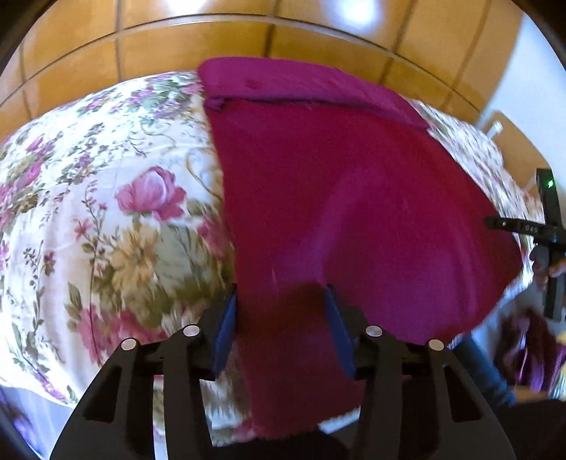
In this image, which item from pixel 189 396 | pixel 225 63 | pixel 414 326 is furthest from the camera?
pixel 225 63

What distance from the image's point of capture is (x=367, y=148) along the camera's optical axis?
22.4 cm

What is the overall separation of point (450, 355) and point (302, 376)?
0.255 feet

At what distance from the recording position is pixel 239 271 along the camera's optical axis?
125 millimetres

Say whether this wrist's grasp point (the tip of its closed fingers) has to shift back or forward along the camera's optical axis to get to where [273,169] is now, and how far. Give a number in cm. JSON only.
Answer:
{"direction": "forward", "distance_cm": 4.5}

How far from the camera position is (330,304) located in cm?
10.3

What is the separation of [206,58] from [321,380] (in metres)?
0.646

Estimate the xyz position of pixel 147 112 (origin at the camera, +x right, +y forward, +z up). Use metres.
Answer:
(-0.196, 0.231, 0.180)

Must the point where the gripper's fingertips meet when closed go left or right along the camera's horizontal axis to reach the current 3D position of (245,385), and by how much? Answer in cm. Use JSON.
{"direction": "left", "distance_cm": 2.1}

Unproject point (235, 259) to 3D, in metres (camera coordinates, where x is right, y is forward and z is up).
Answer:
(-0.029, 0.132, -0.014)

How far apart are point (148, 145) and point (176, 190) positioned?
0.308 feet

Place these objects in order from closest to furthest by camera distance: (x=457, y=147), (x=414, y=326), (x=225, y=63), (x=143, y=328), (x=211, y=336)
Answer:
(x=211, y=336), (x=143, y=328), (x=414, y=326), (x=225, y=63), (x=457, y=147)

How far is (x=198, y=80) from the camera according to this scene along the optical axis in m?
0.297

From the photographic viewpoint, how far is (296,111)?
0.242 m

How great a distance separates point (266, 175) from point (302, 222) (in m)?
0.051

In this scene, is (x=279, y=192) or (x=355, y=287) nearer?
(x=355, y=287)

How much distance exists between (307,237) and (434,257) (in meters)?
0.124

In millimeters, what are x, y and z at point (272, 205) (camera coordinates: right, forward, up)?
(-8, 154, 22)

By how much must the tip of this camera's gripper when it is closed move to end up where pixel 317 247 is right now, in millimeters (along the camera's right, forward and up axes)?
(23, 12, 28)

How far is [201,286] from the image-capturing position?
0.396ft

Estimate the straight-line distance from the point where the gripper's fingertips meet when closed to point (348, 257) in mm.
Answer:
52

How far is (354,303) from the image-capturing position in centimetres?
12.9

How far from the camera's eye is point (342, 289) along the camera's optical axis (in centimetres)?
13.2

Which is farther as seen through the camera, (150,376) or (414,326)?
(414,326)

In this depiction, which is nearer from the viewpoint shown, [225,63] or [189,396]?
[189,396]

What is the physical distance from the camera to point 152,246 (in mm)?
127

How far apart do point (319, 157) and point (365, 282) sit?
0.121m
